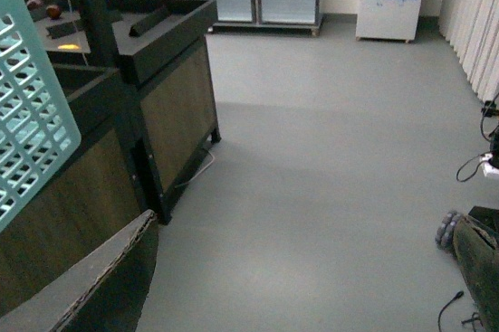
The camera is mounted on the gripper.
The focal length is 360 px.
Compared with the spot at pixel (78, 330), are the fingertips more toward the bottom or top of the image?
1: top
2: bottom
1: top
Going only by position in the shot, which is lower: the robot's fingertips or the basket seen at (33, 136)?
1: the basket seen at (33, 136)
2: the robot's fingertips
2: the robot's fingertips
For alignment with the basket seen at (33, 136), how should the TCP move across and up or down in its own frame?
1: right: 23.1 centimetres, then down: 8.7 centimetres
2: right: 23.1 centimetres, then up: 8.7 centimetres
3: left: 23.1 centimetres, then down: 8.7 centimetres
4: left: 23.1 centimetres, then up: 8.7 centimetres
3: left: 23.1 centimetres, then down: 8.7 centimetres
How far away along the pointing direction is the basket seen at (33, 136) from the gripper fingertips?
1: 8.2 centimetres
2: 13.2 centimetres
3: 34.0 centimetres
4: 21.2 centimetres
4: 21.2 centimetres
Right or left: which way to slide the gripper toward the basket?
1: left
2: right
1: left
